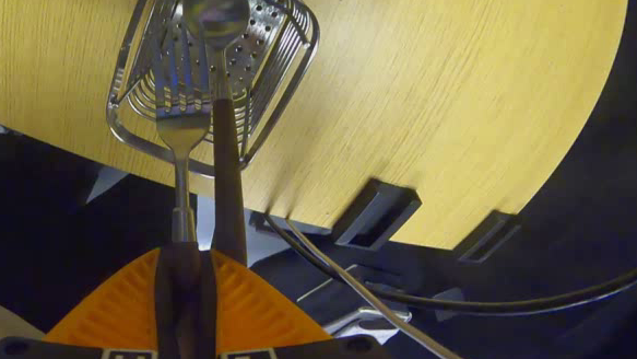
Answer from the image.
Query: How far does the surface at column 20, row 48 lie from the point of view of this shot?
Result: 19.4 cm
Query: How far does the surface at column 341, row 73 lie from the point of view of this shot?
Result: 24.1 cm
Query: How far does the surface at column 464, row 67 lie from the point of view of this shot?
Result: 25.2 cm
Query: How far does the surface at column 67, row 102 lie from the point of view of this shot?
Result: 23.4 cm
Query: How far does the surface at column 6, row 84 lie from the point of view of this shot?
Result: 21.2 cm
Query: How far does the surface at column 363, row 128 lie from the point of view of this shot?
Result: 27.1 cm
